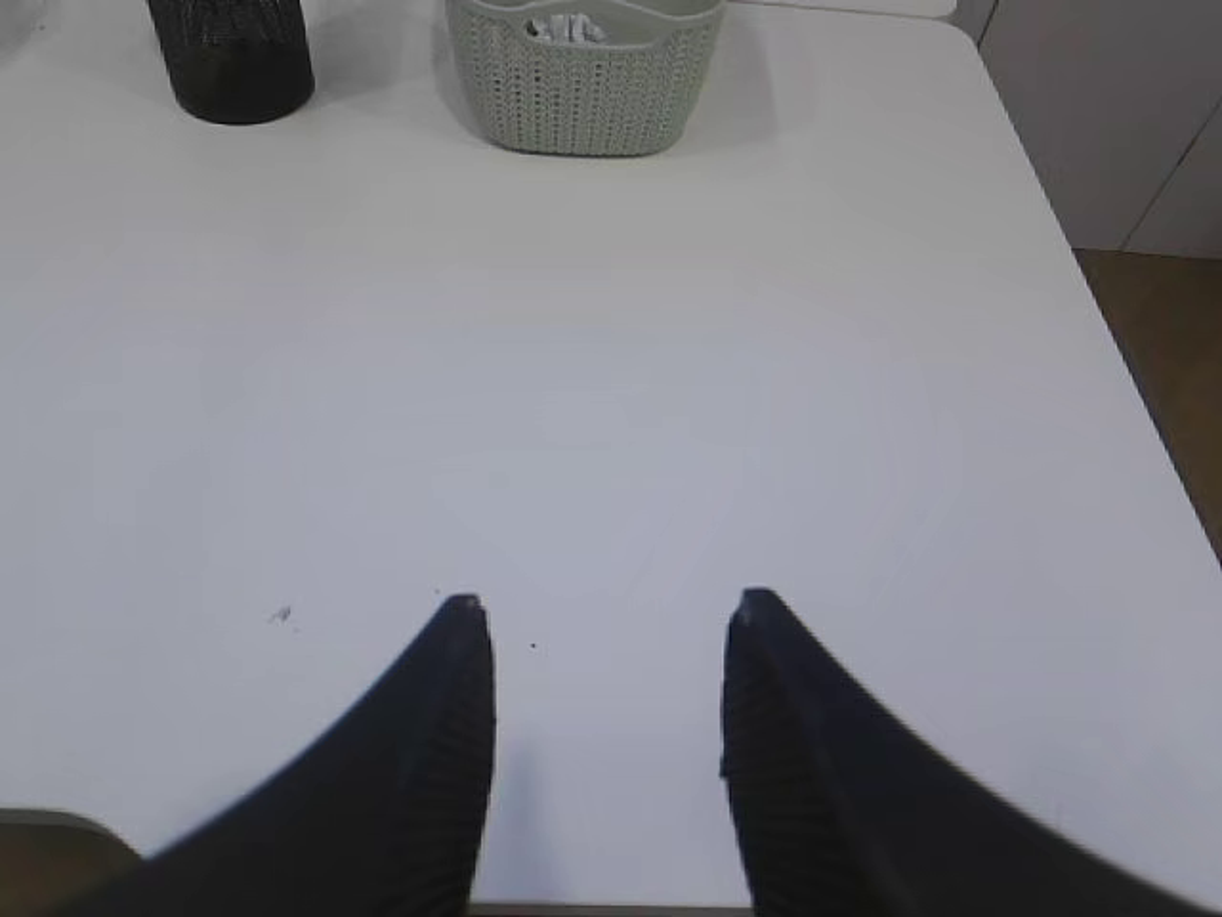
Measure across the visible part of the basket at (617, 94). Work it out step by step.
Actual span ≈ 13.4 cm
Edge pixels: (461, 78), (703, 78)
Apparent span = 703 - 461 = 242 px
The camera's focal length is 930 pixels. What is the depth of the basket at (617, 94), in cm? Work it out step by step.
Distance from the camera = focal length × actual span / apparent span = 930 × 13.4 / 242 = 51.5 cm
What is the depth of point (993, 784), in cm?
33.7
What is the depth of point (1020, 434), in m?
0.440
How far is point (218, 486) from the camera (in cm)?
38.7
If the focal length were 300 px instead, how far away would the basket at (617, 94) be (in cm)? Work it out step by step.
Distance from the camera = focal length × actual span / apparent span = 300 × 13.4 / 242 = 16.6 cm
